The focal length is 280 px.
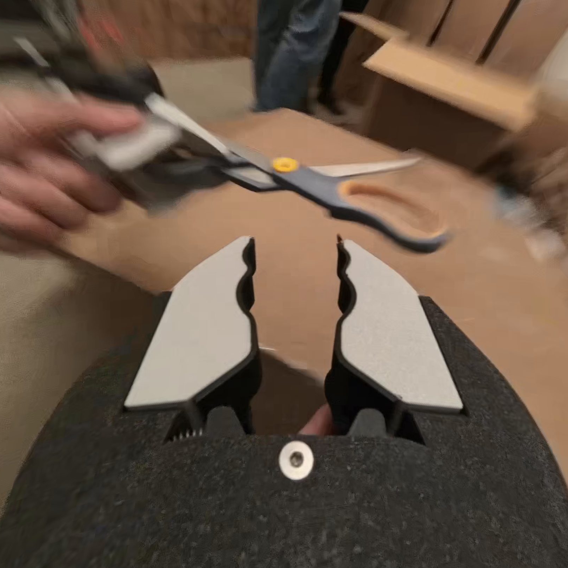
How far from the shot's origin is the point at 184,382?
2.67 inches

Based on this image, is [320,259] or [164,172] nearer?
[164,172]

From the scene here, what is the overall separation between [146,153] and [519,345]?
0.421m

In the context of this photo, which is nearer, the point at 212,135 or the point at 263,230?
the point at 212,135

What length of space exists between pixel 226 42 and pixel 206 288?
2828mm

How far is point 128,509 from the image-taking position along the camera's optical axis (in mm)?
47

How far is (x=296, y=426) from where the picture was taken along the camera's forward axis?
1.191ft

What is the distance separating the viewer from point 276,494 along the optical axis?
0.047 meters

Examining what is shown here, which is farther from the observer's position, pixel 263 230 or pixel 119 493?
pixel 263 230

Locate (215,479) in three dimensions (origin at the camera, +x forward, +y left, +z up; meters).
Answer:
(0.049, 0.011, -0.031)

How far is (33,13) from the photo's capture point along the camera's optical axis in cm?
117.3

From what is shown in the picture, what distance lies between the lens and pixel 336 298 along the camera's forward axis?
32.6 centimetres

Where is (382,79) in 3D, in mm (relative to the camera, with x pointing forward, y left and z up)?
(1055, -397, 825)

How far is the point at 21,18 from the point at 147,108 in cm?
170.1

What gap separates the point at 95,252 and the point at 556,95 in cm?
245.7

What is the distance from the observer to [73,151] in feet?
0.603

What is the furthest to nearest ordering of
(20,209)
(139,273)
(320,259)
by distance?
(320,259), (139,273), (20,209)

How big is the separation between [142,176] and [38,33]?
5.657 feet

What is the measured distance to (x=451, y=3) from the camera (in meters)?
1.630

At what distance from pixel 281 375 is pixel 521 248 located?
48.6cm

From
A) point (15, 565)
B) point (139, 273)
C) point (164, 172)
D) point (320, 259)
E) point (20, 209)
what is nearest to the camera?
point (15, 565)

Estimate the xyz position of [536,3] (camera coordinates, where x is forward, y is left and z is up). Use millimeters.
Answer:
(1454, -1488, 1658)

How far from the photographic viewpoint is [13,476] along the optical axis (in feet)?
1.593
